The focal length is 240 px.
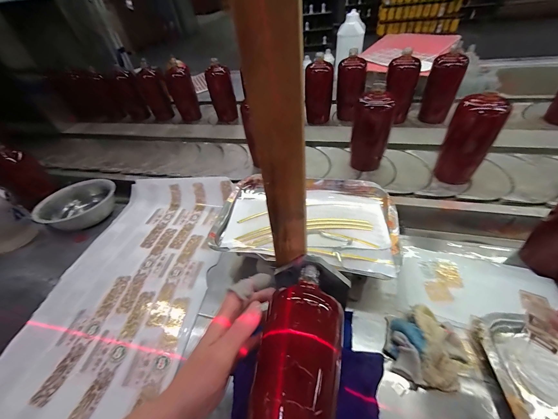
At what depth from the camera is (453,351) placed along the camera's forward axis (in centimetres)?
31.7

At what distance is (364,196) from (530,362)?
0.998ft

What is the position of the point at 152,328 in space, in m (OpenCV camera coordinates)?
(-0.194, 0.183, 0.370)

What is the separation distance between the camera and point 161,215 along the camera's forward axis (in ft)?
1.859

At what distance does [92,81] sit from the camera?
2.835 feet

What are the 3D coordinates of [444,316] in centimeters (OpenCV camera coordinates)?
(23.9, 15.5, 34.7)

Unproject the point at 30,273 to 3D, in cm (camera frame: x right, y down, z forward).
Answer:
(-48.5, 12.5, 47.0)

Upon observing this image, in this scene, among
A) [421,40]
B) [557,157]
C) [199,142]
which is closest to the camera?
[557,157]

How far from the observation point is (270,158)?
0.694ft

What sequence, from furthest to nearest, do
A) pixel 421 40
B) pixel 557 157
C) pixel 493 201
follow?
pixel 421 40 > pixel 557 157 > pixel 493 201

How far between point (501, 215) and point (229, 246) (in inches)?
19.62

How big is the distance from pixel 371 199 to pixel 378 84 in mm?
232

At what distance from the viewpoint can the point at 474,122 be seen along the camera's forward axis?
1.460ft

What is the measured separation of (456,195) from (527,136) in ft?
0.994

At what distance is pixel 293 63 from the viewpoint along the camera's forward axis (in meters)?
0.157

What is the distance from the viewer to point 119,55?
3.240 ft

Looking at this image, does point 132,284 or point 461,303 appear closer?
point 461,303

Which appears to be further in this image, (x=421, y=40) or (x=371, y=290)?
(x=421, y=40)

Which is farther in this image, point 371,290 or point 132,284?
point 132,284

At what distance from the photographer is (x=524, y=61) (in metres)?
1.009

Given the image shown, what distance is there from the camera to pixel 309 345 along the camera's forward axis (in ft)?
0.758

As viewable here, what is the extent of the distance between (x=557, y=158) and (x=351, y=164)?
43.8cm

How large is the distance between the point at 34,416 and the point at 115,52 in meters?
1.155
